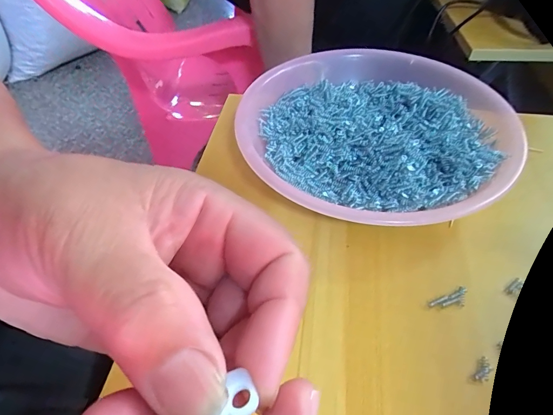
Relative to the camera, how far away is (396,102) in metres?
0.301

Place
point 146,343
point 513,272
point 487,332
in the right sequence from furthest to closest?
1. point 513,272
2. point 487,332
3. point 146,343

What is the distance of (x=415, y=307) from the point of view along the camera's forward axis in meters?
0.205

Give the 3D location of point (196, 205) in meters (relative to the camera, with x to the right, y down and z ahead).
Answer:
(-0.025, -0.001, 0.117)

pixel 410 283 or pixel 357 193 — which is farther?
pixel 357 193

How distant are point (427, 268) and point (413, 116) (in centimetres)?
12.4

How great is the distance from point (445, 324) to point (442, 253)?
0.140 feet

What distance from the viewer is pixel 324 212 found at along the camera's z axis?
208 mm

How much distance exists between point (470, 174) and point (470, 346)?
10.5 cm

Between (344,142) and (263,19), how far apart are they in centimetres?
27.4

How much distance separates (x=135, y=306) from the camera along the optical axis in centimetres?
8.7

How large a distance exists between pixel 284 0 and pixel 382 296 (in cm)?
35.9

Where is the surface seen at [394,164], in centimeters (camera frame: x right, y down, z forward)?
(7.7, -2.8, 24.6)

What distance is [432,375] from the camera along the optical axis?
18.4cm

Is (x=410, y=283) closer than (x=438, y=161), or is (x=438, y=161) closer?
(x=410, y=283)

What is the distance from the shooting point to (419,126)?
0.901 ft

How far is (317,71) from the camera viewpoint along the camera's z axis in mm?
310

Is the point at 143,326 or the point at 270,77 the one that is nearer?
the point at 143,326

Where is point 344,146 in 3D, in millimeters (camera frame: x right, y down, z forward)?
(49, -44, 271)

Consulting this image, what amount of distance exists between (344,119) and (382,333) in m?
0.159

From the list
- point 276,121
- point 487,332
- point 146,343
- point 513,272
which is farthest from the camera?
point 276,121

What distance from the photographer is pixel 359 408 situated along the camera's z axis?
0.568ft

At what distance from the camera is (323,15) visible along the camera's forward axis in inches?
26.91
